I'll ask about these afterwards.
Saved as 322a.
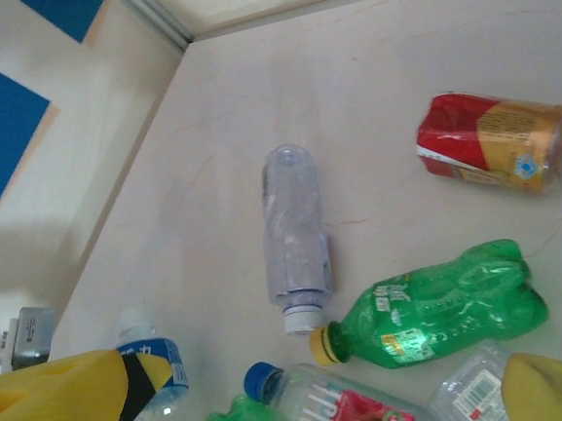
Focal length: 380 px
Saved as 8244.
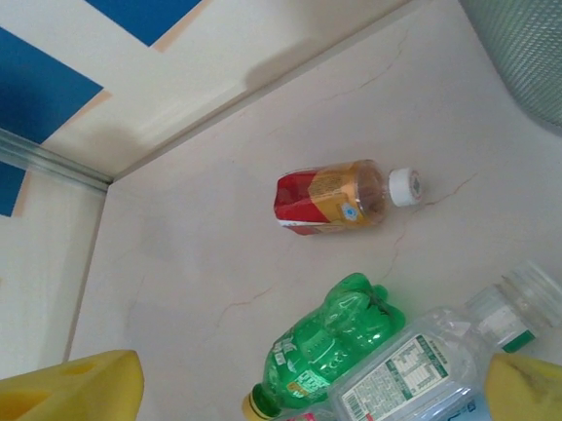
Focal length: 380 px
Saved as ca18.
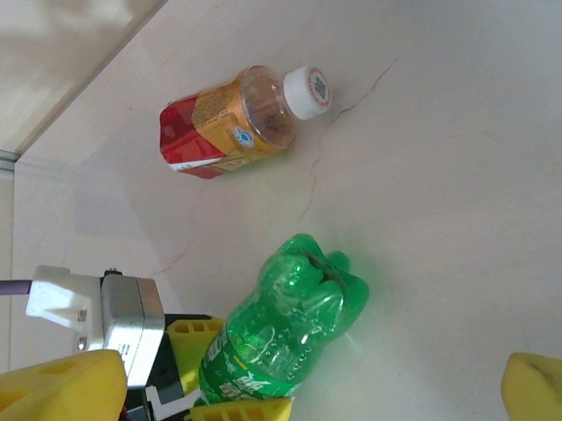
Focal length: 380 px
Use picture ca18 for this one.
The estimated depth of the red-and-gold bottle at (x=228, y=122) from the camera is 9.7 inches.
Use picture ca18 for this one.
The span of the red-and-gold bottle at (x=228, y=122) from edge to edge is 2.0 inches.
